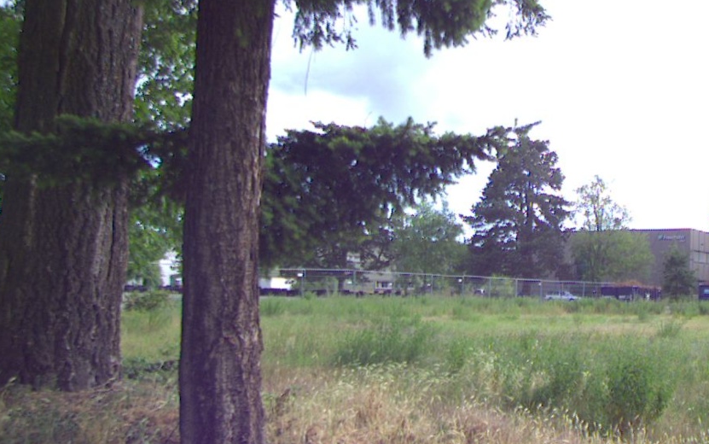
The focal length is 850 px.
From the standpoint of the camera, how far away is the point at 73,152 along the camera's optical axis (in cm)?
545

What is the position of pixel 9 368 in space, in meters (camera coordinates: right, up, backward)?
(-2.51, -1.04, -6.45)

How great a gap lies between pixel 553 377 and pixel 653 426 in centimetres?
122

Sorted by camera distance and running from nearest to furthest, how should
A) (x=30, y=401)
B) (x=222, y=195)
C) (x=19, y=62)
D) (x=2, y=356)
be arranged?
(x=222, y=195), (x=30, y=401), (x=2, y=356), (x=19, y=62)

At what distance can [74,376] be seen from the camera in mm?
6518

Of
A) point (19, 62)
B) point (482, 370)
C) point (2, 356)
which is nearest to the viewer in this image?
point (2, 356)

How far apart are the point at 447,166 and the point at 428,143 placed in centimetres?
19

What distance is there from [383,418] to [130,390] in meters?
1.91

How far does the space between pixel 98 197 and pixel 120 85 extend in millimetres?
900

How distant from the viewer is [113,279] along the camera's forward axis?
6905 millimetres

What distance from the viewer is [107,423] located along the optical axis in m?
5.63

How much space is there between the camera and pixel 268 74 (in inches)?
191

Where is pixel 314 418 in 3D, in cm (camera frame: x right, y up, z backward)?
(-28, -135, -599)

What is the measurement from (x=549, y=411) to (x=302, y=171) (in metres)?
4.27

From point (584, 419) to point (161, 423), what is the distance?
4517 millimetres

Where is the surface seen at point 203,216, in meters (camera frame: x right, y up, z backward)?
(-0.81, 0.02, -4.71)

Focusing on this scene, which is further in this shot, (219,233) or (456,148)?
(456,148)

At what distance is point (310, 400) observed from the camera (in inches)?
278

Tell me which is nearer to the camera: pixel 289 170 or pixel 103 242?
pixel 289 170

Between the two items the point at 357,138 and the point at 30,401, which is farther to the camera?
the point at 30,401

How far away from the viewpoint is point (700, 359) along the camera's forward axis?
1192 cm

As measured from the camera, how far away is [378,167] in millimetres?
5821

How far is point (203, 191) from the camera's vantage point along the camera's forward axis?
472 centimetres
